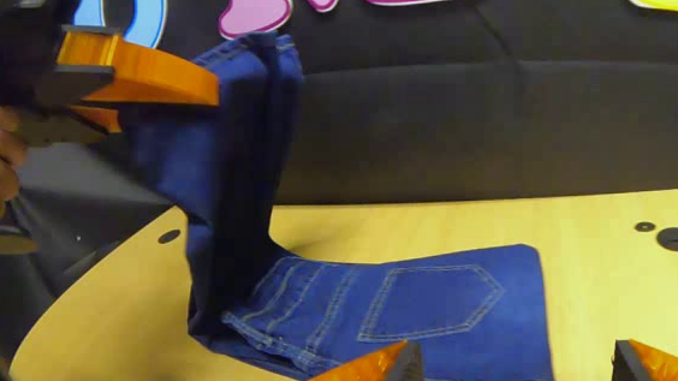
the spot at (655,147) or the spot at (519,280) nearer to camera -> spot at (519,280)
the spot at (673,179) vs the spot at (357,349), which is further away -> spot at (673,179)
what's the real distance the jeans at pixel (408,322) to the spot at (655,147)
Answer in cm. Round it. -> 40
what is distance of the jeans at pixel (408,322) to the camera
Answer in cm. Round it. -> 32
So how far away from us is the spot at (213,368) in this picture? Answer in cm. Round it. -> 36
I'm checking: the spot at (606,88) further than 20 centimetres from the camera? (Y/N) -> Y
please estimate depth for the spot at (672,107)
Answer in cm. Round it. -> 33
